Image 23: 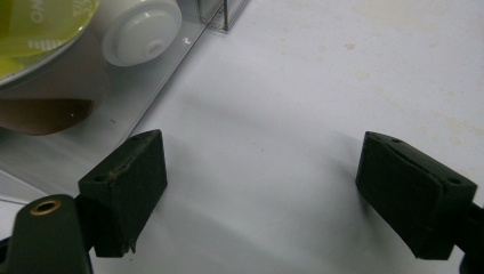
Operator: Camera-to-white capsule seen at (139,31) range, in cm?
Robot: Depth: 9.3 cm.
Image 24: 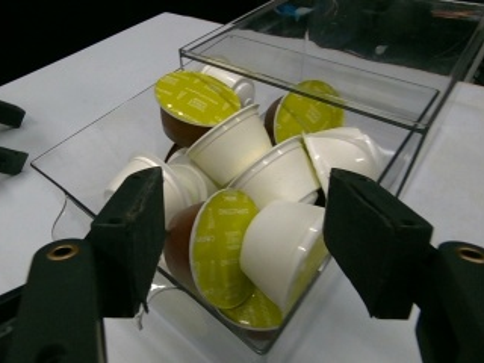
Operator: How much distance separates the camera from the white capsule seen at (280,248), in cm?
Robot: Somewhere near 12.2 cm.
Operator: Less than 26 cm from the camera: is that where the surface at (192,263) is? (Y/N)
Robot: Y
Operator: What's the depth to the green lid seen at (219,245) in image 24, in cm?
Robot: Roughly 13.8 cm.
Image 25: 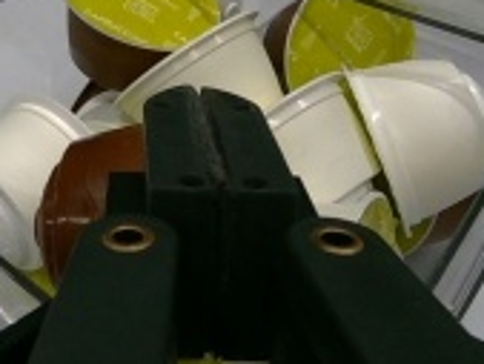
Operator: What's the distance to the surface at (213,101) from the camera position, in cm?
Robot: About 11.5 cm.
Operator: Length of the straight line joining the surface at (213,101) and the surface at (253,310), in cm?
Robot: approx 4.4 cm
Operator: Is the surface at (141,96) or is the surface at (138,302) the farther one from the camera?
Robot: The surface at (141,96), it's more distant.
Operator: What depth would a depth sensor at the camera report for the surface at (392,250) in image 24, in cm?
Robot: Approximately 7.2 cm.
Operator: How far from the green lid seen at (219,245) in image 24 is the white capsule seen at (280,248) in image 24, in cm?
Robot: About 2.9 cm apart.
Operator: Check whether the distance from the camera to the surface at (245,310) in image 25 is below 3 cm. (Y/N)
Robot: N
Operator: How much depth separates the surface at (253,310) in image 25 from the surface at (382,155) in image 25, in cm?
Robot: That's about 7.7 cm.
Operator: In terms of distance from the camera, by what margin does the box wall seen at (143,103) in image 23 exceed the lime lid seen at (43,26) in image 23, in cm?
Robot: That's about 6.1 cm.
